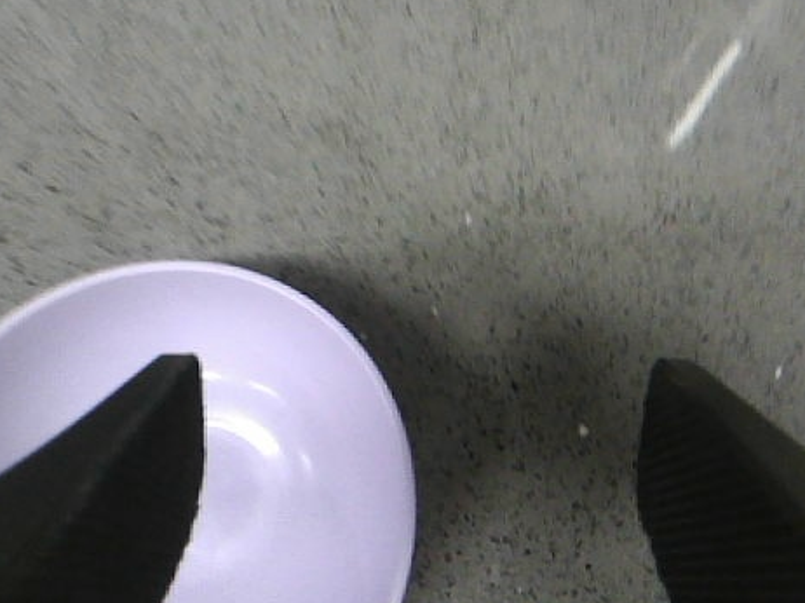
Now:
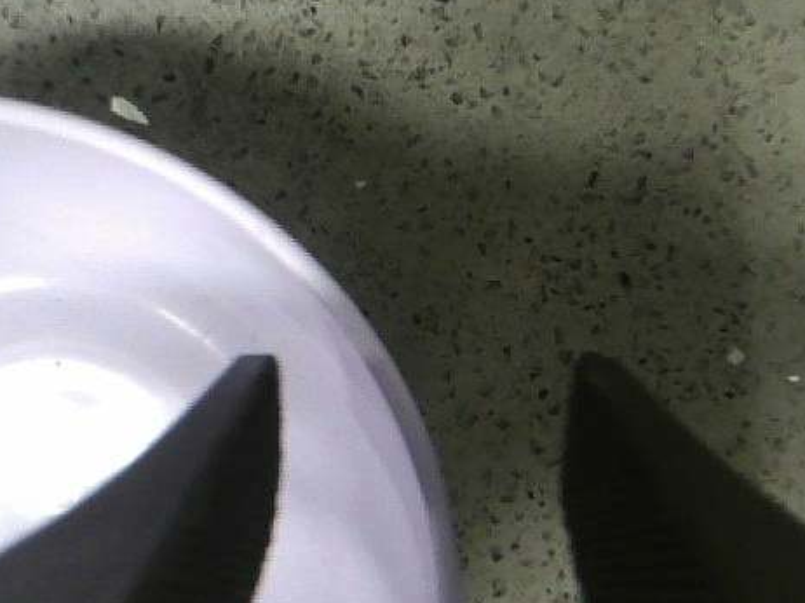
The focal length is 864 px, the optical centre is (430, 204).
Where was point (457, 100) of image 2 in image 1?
[411, 290]
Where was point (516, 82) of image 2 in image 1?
[443, 279]
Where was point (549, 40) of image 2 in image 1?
[460, 257]
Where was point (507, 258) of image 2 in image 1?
[445, 377]
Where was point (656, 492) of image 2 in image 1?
on the gripper
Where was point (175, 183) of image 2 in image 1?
[277, 299]
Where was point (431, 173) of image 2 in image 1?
[399, 330]
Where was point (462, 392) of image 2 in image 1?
[423, 458]
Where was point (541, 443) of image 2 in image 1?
[472, 489]
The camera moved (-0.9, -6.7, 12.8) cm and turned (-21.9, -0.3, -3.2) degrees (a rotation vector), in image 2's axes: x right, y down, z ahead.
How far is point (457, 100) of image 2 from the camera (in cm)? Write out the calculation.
Same point in image 1: (411, 290)
Lens distortion: small
Without the rotation = (411, 290) rotated by (21.9, 0.3, 3.2) degrees = (420, -48)
Shift in y = -48 - 100 = -148 px
Pixels from centre = -48 - 204 = -252 px
Depth = (focal length * move down - pixels from centre * move ahead) / shift = (864 * (-6.7) - (-252) * 12.8) / (-148) = (-5788.8 - (-3225.6)) / (-148) = -2563.2 / (-148) = 17.3 cm
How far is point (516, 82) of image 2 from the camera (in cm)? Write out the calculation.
Same point in image 1: (443, 279)
Lens distortion: small
Without the rotation = (443, 279) rotated by (21.9, 0.3, 3.2) degrees = (453, -58)
Shift in y = -58 - 82 = -140 px
Pixels from centre = -58 - 204 = -262 px
Depth = (focal length * move down - pixels from centre * move ahead) / shift = (864 * (-6.7) - (-262) * 12.8) / (-140) = (-5788.8 - (-3353.6)) / (-140) = -2435.2 / (-140) = 17.4 cm
